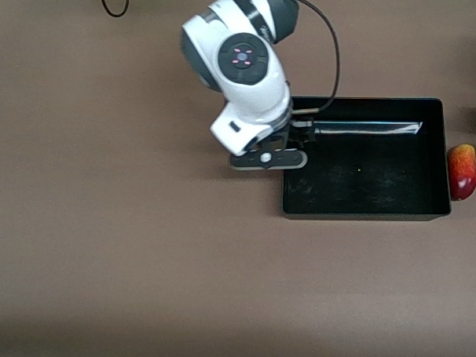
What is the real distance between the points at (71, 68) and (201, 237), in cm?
49.9
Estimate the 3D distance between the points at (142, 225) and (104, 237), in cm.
7.8
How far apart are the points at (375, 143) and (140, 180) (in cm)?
51.0
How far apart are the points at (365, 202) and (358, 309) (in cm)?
21.5
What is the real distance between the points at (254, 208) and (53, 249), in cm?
41.5
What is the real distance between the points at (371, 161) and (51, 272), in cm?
69.3
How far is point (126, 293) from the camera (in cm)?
101.4
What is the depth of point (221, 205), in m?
1.07
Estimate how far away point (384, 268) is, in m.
1.03
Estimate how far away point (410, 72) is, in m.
1.17
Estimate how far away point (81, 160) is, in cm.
110.1
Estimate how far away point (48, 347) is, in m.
0.98
